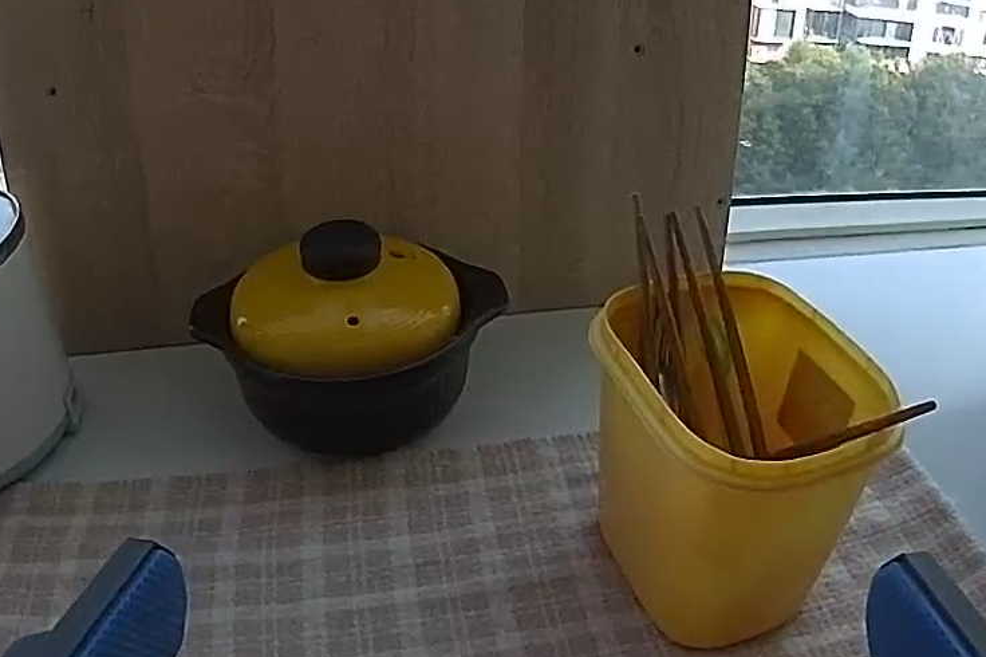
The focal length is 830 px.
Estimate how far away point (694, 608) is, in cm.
36.9
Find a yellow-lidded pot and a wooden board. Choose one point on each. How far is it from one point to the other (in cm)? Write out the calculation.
Yellow-lidded pot: at (347, 298), depth ≈ 47.4 cm
Wooden board: at (444, 0), depth ≈ 51.9 cm
Gap in the image plane ≈ 20.5 cm
Depth gap = 51.9 - 47.4 = 4.5 cm
Straight-line distance = √(gap in the image plane² + depth gap²) = √(20.5² + 4.5²) = 21.0 cm
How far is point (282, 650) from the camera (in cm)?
38.0
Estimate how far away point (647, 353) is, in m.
0.410
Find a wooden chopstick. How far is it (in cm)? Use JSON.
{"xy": [756, 431], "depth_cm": 41.2}
